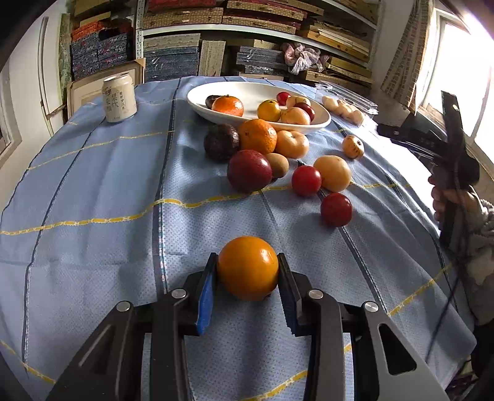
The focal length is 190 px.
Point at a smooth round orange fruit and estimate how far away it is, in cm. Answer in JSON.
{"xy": [248, 267], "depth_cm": 9.3}
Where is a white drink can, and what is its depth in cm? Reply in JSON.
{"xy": [119, 97], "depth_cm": 23.0}
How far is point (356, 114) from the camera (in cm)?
39.1
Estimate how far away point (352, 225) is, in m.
0.168
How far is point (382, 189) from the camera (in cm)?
21.9
